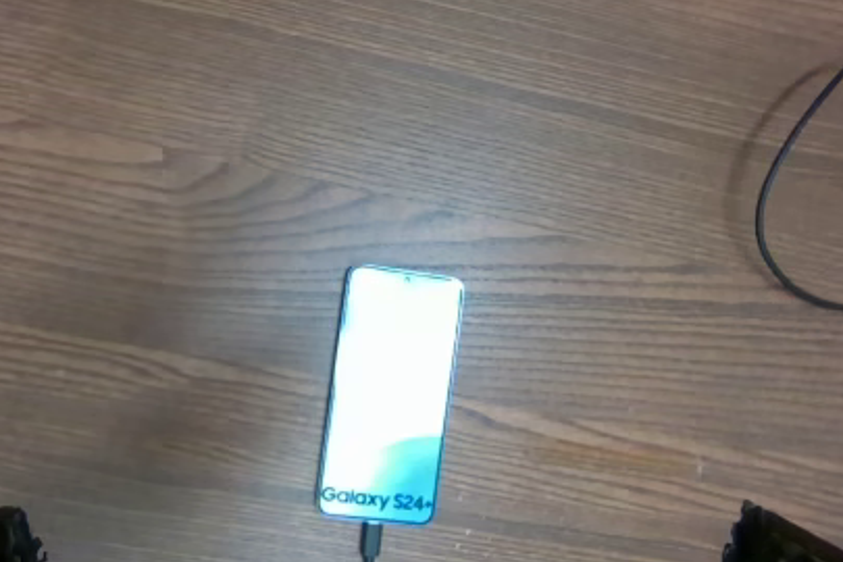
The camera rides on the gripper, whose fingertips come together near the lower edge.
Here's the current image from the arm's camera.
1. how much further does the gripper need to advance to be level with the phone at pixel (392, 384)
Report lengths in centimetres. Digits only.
29.1
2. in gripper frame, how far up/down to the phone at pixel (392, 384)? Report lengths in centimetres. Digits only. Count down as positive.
15.7
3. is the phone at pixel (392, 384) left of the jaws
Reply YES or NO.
NO.
